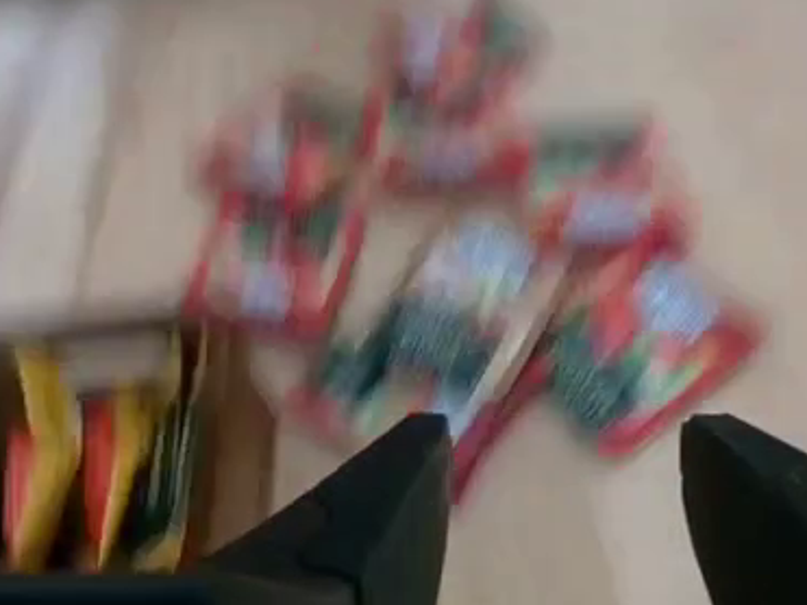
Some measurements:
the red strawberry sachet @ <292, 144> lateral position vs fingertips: Left: 10.9 centimeters
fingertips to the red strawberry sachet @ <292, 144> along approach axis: 24.6 centimeters
